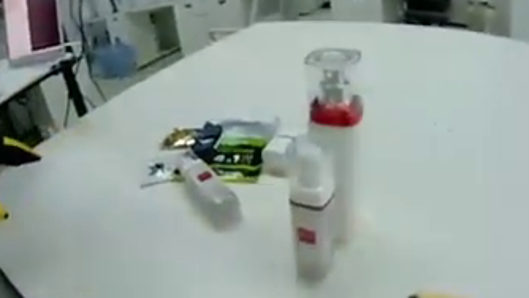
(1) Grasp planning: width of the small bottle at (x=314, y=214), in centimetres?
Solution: around 3.1 centimetres
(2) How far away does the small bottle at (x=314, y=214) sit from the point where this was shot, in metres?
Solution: around 0.221 metres
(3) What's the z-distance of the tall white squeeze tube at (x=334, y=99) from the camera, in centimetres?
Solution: around 22.8 centimetres
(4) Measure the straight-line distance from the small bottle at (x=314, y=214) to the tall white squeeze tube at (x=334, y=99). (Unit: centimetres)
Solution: around 8.2 centimetres
